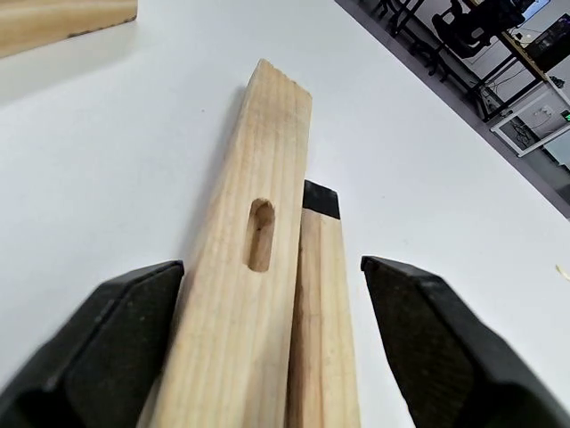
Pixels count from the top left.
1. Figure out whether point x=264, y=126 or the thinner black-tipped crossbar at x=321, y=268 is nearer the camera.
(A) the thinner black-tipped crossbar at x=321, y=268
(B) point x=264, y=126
(A)
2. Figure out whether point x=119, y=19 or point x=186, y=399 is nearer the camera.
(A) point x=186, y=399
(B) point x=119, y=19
(A)
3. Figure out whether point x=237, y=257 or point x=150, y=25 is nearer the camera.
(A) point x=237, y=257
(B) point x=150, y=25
(A)
